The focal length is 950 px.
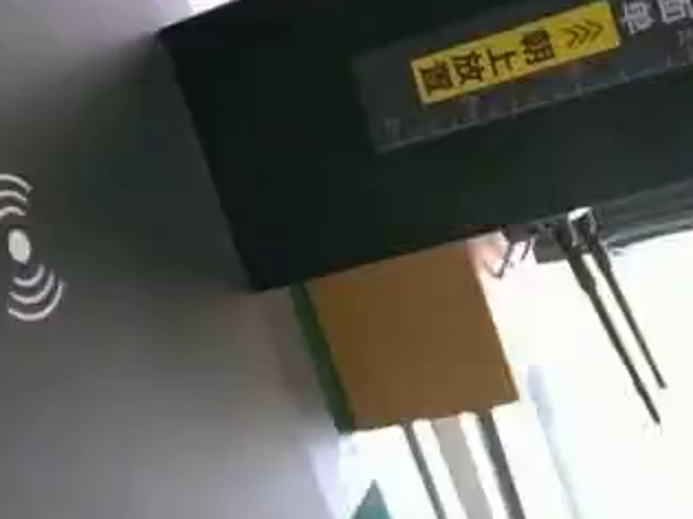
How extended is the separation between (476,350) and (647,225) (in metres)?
2.400

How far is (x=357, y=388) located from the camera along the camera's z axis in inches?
23.87

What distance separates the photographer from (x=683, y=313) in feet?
9.304

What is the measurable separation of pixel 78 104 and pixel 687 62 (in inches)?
9.78

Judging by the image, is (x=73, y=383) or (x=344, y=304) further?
(x=344, y=304)

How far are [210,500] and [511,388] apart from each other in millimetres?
251

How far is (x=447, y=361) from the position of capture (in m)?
0.591

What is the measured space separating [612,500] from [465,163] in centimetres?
280.8

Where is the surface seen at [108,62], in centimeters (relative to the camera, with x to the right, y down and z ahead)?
(-10.7, -8.8, 41.0)

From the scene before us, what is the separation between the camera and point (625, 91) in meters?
0.395

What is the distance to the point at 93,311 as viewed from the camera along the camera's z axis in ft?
1.151

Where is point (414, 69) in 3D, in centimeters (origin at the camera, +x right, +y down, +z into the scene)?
(3.0, -8.5, 41.6)

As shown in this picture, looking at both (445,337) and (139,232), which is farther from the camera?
(445,337)

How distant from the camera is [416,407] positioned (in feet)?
1.973

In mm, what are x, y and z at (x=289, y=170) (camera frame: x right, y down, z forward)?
(-28, -43, 446)

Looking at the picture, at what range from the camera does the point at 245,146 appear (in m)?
0.450

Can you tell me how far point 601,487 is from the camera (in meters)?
3.020

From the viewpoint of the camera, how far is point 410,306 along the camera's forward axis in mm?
588

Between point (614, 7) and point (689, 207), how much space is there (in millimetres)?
2555

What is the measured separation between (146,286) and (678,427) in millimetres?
2752

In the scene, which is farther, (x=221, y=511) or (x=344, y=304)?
(x=344, y=304)
